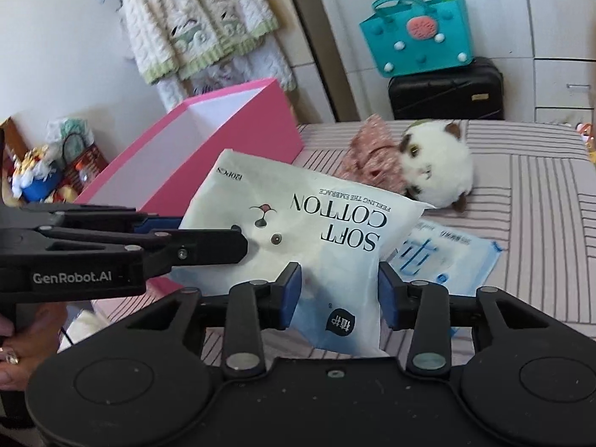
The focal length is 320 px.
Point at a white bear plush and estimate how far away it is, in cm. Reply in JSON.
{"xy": [436, 160], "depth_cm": 24.5}
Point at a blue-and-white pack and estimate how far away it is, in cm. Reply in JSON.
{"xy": [457, 260], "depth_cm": 22.1}
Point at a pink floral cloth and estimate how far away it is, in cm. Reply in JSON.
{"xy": [370, 160], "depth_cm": 30.0}
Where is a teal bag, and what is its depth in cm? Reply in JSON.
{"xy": [413, 36], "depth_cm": 78.6}
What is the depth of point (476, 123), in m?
0.375
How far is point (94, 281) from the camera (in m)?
0.088
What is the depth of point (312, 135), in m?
0.472
